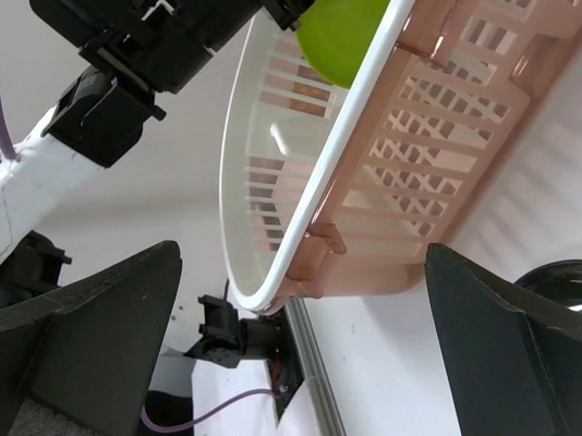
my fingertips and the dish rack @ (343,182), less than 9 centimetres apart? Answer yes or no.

no

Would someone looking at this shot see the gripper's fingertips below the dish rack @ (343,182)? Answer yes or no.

yes

